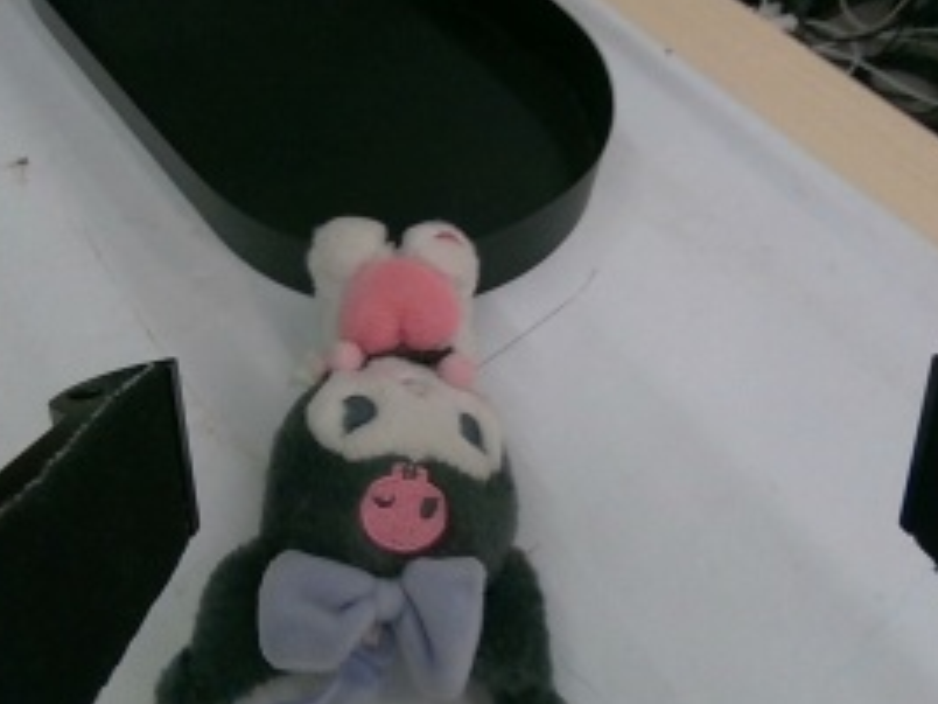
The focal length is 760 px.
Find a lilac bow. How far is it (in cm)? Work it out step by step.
Pixel: (327, 604)
Edges: (259, 619), (476, 627)
Size in the image = √((476 - 259)² + (627 - 619)²) = 217 px
Physical size ≈ 4.4 cm
Distance = focal length × physical size / size in the image = 760 × 4.4 / 217 = 15.4 cm
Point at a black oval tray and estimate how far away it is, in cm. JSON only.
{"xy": [344, 75], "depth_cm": 30.5}
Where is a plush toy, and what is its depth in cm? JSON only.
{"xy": [379, 576], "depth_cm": 16.0}
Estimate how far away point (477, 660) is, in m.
0.174
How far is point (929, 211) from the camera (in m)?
0.309
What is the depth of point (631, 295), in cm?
25.7
